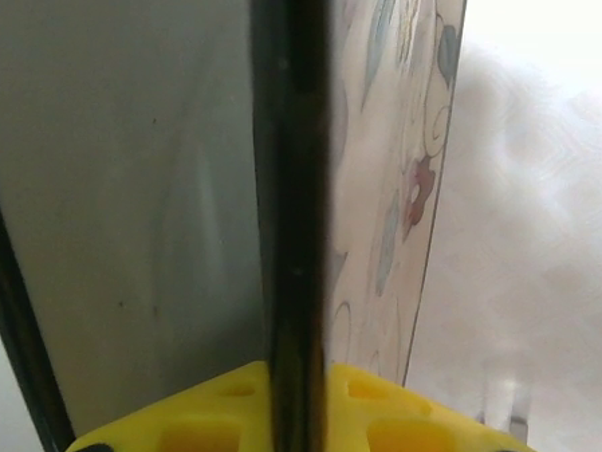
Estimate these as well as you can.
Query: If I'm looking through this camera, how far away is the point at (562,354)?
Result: 0.405 m
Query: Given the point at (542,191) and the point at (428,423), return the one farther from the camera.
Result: The point at (542,191)
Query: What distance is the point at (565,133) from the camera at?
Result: 0.335 m
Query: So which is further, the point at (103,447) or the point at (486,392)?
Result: The point at (486,392)
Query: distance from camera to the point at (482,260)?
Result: 0.398 m
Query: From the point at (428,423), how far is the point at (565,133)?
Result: 0.317 m
